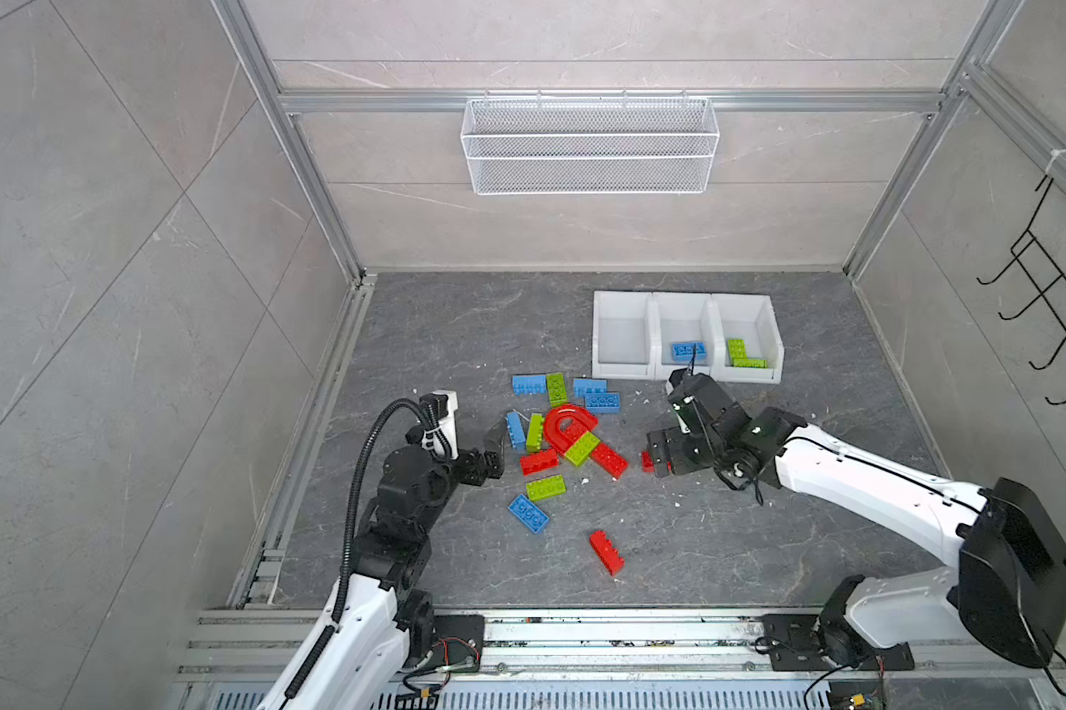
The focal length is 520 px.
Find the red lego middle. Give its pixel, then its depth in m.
(614, 463), 0.915 m
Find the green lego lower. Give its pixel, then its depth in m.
(557, 483), 0.899 m
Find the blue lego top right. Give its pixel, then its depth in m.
(599, 403), 0.987 m
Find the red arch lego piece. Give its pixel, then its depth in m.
(564, 426), 0.972 m
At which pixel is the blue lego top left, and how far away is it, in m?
(524, 384), 1.006 m
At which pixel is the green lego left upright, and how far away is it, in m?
(535, 434), 0.938 m
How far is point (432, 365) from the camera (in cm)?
106.7
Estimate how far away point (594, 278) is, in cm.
122.5
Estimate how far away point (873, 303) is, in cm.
122.9
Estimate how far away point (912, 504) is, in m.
0.471
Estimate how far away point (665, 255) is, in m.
1.248
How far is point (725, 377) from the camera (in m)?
1.004
